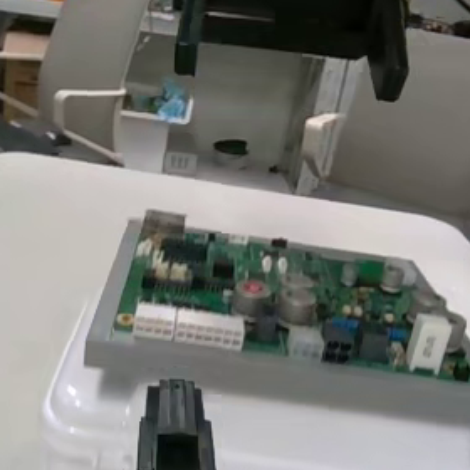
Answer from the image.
How long is the white block located at <428, 343> please in millimeters? Just the number. 25
Let me know the depth of the white block located at <428, 343>. I need it in millimeters. Just the number. 306
For a two-finger grasp, how wide is the white block located at <428, 343> in millimeters? Just the number. 16
